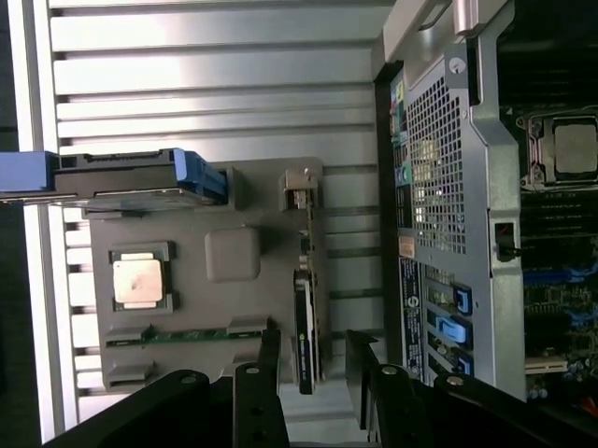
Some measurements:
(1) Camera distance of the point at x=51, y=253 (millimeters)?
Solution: 348
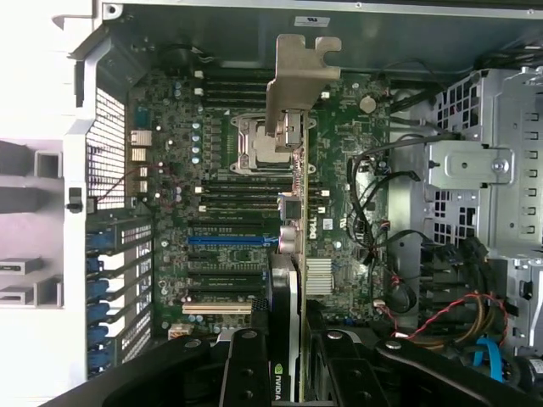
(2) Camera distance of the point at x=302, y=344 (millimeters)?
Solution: 131
